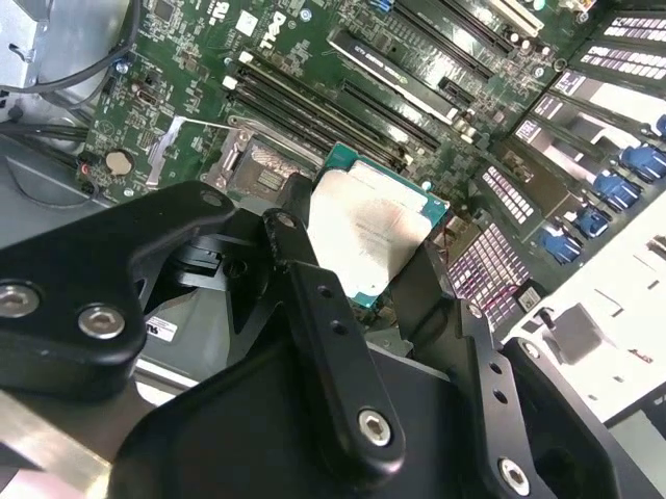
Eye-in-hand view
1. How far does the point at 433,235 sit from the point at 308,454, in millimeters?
About 316 mm.
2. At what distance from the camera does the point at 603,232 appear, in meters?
It's about 0.225 m away.
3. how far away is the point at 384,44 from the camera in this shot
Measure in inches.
About 11.6 in.
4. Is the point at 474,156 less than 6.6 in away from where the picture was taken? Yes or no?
no
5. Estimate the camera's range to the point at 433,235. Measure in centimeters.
I'd estimate 36.1 cm.
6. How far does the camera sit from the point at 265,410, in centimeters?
6.6 cm or so.
